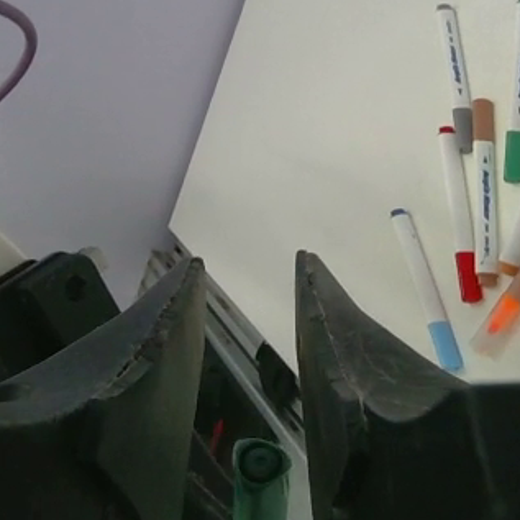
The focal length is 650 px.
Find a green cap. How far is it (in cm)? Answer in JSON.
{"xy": [515, 171], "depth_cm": 38.7}
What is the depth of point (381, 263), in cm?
47.8
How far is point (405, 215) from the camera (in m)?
0.455
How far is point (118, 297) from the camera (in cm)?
87.6
